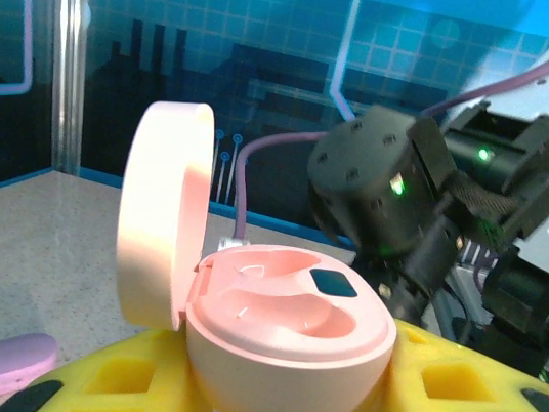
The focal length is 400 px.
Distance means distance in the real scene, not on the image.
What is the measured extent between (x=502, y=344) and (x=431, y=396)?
16.47 inches

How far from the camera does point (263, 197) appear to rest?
778mm

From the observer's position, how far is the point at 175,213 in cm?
6.2

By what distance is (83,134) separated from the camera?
813 mm

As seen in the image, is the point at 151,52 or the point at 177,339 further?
the point at 151,52

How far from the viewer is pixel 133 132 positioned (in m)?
0.792

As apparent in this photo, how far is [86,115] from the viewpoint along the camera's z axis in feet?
2.619

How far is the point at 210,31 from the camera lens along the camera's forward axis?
2.296ft

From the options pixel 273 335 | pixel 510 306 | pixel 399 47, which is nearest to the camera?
pixel 273 335

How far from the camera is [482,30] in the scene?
2.024 feet

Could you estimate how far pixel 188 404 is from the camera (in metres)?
0.066

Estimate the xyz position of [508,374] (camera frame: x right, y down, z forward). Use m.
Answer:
(0.038, 0.027, 0.064)

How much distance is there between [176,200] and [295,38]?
678mm

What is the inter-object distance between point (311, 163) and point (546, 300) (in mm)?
300

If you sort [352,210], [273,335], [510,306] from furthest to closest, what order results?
[510,306], [352,210], [273,335]

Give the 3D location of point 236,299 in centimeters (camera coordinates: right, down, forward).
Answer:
(-0.7, 1.7, 7.1)

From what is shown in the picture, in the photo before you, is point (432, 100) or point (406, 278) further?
point (432, 100)

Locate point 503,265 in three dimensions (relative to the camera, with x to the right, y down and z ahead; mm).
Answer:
(237, 62, 406)

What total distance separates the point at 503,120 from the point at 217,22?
568 millimetres

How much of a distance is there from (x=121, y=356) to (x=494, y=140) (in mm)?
251

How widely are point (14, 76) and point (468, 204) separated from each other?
0.737 meters

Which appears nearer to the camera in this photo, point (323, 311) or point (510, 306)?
point (323, 311)

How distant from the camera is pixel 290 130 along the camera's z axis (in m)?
0.726
